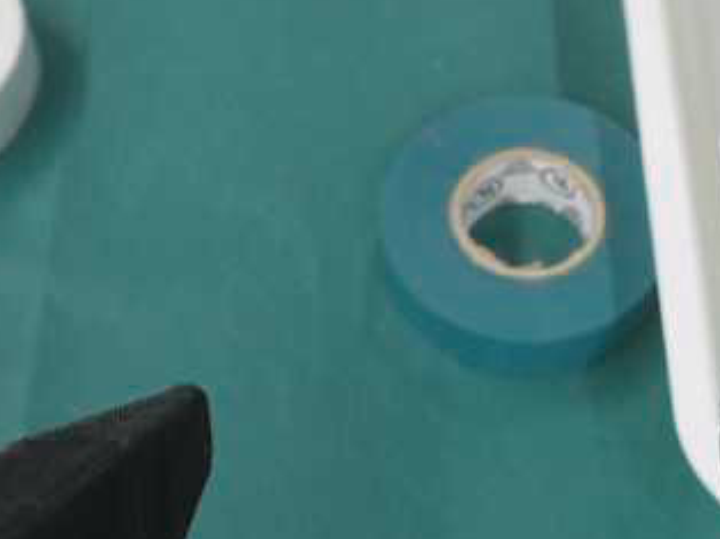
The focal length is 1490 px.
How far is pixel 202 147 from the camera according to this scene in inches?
15.19

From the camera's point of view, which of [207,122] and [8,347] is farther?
[207,122]

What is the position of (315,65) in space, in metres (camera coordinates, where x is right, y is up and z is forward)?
(-0.012, 0.054, 0.399)

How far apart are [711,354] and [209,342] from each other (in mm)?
120

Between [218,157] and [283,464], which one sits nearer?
[283,464]

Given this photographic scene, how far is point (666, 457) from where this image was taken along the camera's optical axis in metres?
0.333

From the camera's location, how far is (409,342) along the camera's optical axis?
35.2cm

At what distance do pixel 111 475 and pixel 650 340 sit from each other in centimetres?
24.0

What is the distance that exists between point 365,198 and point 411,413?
6.2 centimetres

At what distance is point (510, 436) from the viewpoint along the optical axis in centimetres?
33.8

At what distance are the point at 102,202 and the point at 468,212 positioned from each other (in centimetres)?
9.2

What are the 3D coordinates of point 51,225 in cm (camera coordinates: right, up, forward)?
(-7.5, 1.0, 37.5)

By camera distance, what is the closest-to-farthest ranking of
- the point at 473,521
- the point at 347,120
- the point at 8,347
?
the point at 473,521 < the point at 8,347 < the point at 347,120

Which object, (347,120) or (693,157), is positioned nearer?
(693,157)

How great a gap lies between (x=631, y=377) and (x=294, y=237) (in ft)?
0.294

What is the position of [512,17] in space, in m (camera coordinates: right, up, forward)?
(0.041, 0.068, 0.404)

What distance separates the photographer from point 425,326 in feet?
1.141

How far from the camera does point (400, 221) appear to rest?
1.157ft

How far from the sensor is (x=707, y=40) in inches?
15.55

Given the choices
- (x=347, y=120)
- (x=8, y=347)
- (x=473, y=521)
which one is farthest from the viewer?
(x=347, y=120)

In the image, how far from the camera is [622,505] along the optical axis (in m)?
0.327

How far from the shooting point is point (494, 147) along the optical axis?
14.30 inches

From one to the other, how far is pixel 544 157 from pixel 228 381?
0.306 feet
